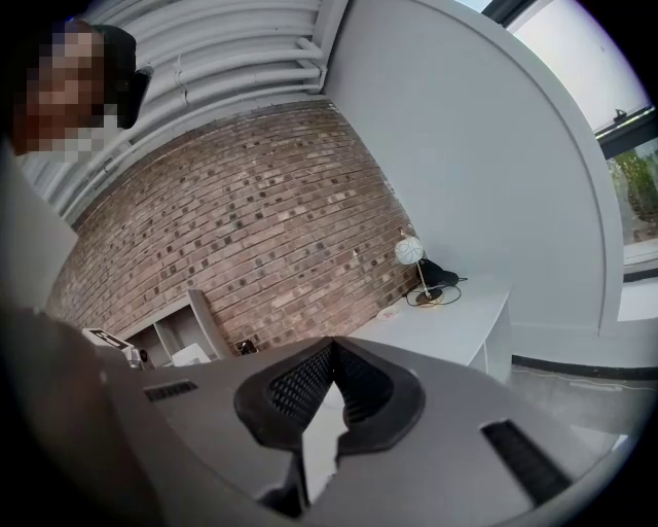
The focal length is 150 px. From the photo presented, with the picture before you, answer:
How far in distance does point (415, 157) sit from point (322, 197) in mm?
642

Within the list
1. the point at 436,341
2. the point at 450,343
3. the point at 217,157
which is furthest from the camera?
the point at 217,157

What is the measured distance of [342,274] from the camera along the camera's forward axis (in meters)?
0.88

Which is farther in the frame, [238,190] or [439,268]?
[439,268]

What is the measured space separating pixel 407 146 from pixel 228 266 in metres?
1.27

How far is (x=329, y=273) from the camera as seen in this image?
858 mm

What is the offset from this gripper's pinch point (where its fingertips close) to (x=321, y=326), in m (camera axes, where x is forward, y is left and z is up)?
(0.699, 0.060, -0.302)

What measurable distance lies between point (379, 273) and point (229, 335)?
36.25 inches

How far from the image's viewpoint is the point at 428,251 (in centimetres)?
103.3

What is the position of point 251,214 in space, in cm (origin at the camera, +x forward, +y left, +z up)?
(78.4, 45.6, 25.9)

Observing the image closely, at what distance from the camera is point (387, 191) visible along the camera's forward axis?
3.471 feet

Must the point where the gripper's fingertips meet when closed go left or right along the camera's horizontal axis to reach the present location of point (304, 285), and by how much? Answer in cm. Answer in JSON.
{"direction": "left", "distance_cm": 14.6}

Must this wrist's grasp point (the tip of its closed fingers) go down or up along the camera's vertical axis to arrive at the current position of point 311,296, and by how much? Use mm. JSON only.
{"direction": "down", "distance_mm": 137}

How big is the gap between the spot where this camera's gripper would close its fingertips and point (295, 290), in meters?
0.72

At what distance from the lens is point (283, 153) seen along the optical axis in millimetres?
883

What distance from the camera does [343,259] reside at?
892 mm

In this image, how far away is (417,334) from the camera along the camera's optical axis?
1.829ft

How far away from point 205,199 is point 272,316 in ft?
2.56

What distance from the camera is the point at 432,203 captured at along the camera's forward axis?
0.85 meters

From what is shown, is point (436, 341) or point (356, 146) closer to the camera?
point (436, 341)

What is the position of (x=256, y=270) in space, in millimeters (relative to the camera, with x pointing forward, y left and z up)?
(756, 399, -46)

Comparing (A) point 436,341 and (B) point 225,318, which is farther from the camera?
(B) point 225,318

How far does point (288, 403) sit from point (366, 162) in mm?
1318

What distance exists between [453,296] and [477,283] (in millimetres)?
150

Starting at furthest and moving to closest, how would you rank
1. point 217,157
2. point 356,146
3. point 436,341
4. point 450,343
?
point 356,146 > point 217,157 > point 436,341 > point 450,343

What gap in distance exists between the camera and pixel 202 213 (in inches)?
27.84

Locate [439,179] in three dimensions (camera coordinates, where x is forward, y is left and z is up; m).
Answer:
(0.740, -0.613, 0.474)
